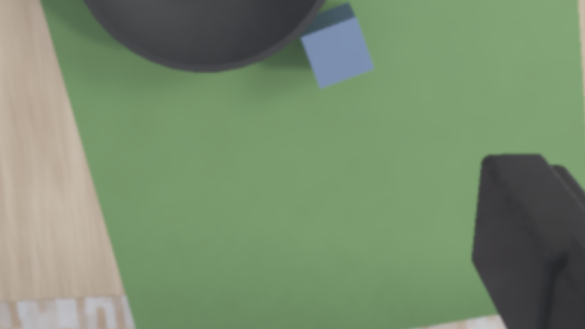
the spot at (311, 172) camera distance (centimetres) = 42.4
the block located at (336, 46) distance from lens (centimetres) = 37.7
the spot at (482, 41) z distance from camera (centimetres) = 40.4
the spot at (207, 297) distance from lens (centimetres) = 44.8
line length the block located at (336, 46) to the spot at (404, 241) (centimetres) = 10.9
